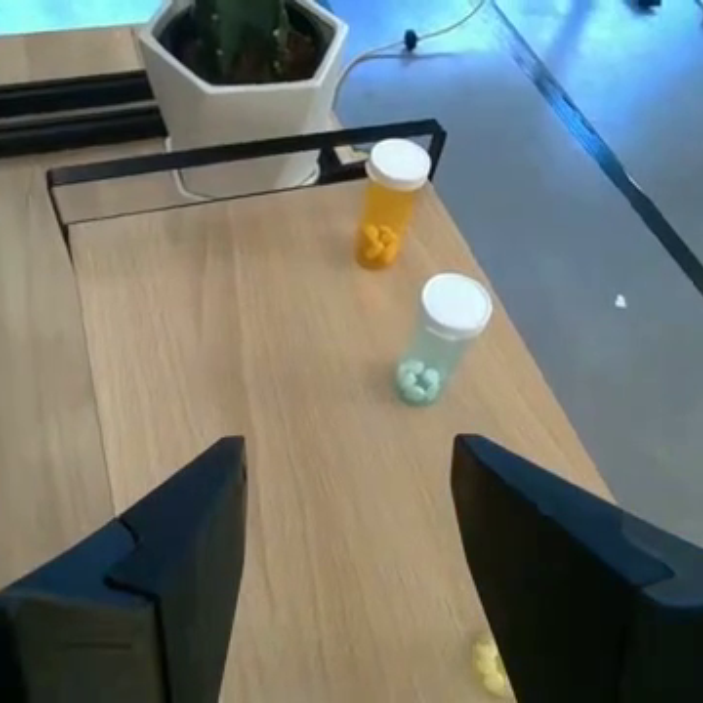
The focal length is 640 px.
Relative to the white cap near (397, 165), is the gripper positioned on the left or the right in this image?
Left
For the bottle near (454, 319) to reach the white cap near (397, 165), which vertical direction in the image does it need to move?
Up
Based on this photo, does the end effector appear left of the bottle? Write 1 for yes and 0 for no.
1
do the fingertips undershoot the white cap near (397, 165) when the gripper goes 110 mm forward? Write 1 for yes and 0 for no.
1
